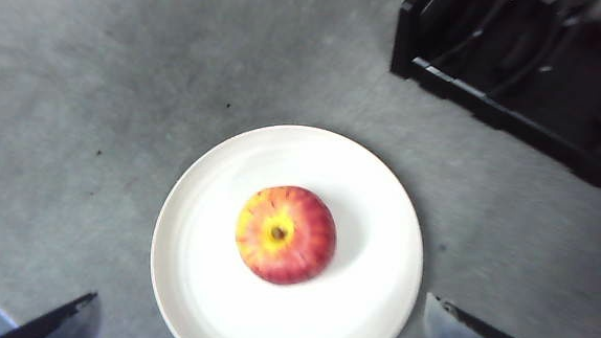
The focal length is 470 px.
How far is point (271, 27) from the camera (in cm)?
43.4
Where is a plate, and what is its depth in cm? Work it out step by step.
Position in the image: (264, 336)
Edges: (151, 258), (422, 258)
Size in pixels = 422 − 151 = 271 px
Real size ≈ 20.1 cm
Distance = focal length × real size / size in pixels = 470 × 20.1 / 271 = 34.9 cm
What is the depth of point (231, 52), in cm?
43.3
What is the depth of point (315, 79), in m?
0.414
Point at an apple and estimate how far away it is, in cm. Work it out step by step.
Position in the image: (285, 227)
Edges: (236, 235), (335, 235)
Size in pixels = 335 − 236 = 99 px
Real size ≈ 6.7 cm
Distance = focal length × real size / size in pixels = 470 × 6.7 / 99 = 31.8 cm
